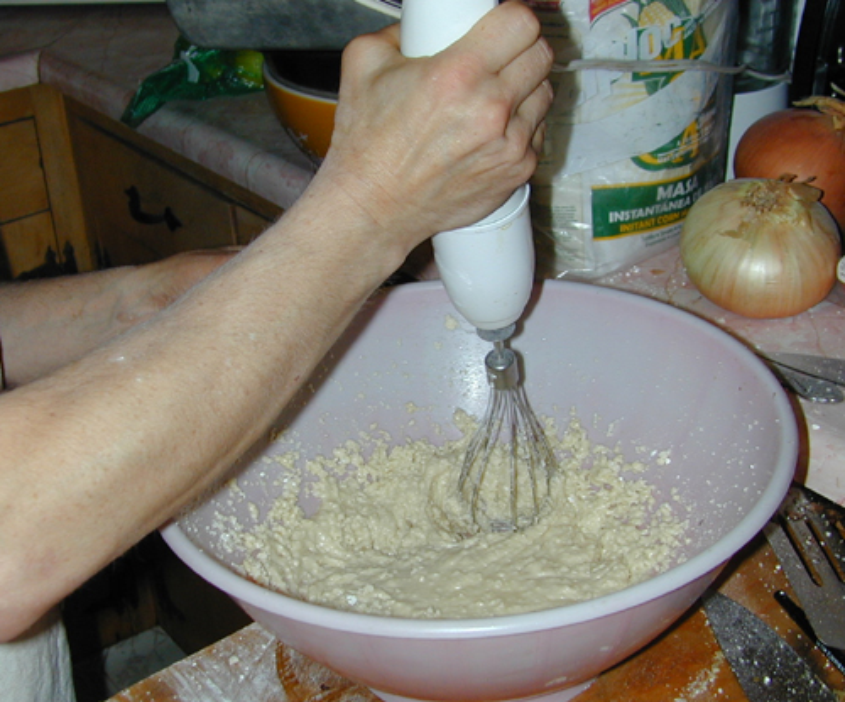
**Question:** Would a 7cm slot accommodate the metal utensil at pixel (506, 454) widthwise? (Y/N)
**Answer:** Y

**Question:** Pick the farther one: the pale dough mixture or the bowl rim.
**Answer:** The pale dough mixture

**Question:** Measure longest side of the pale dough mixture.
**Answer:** ~26.4cm

